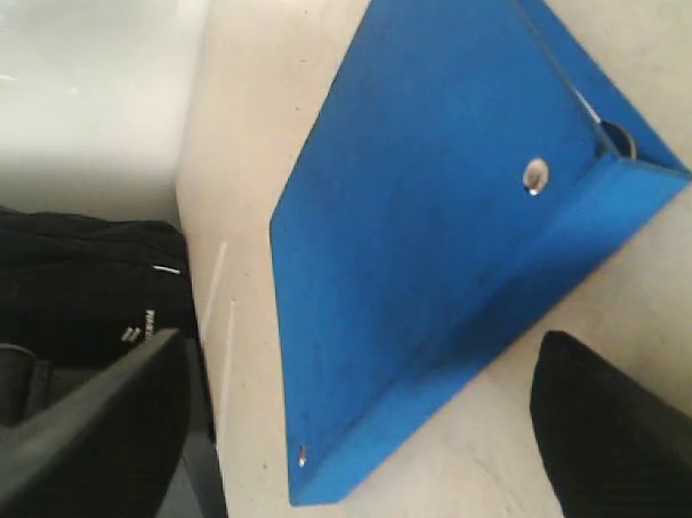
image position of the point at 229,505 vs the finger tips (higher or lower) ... lower
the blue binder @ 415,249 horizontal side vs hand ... right
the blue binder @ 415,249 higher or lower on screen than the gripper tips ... higher
